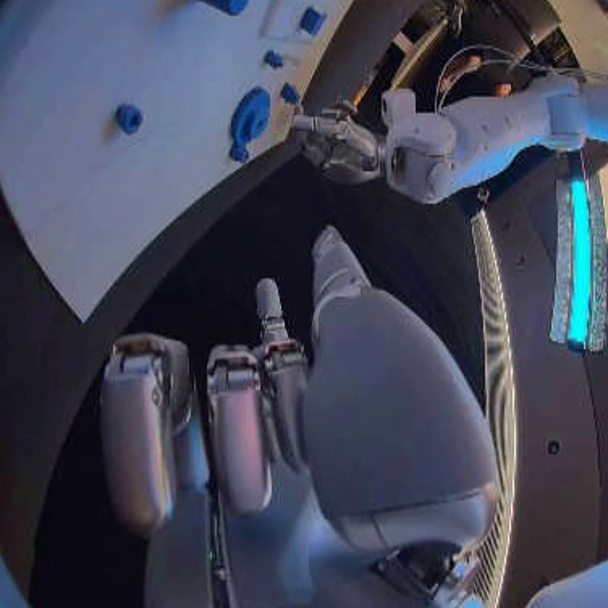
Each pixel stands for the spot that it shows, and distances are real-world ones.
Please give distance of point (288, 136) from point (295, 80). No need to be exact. Estimated: 15 centimeters.
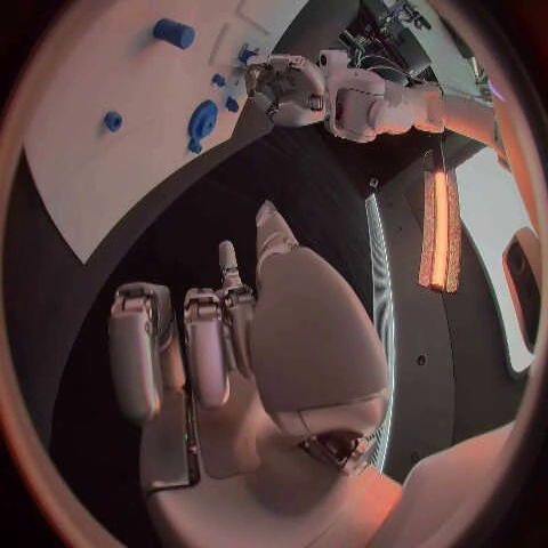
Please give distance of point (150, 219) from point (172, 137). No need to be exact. Estimated: 15 centimeters.
